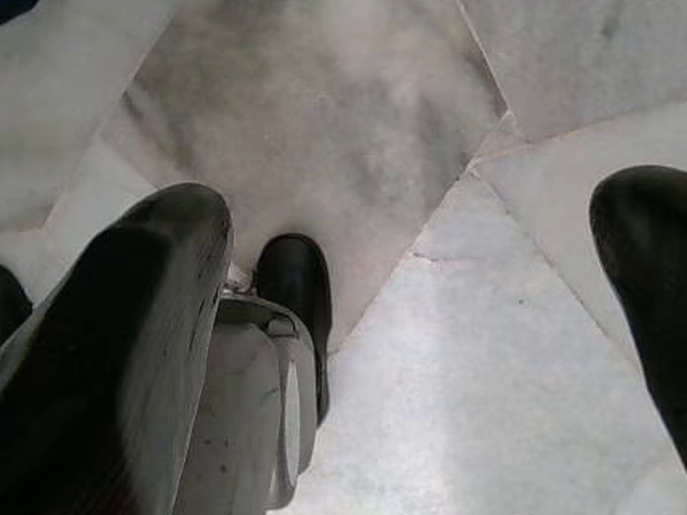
Let me check the distance from the spot at (583, 351) to the marble floor at (341, 56). The distance is about 37 cm.
Could you estimate how far the spot at (481, 155) is from the camera? It's roughly 61 cm from the lens.
Depth reading at the spot at (626, 239)? 9 cm, roughly.
The spot at (317, 250) is how far from the spot at (397, 370)? roughly 14 cm
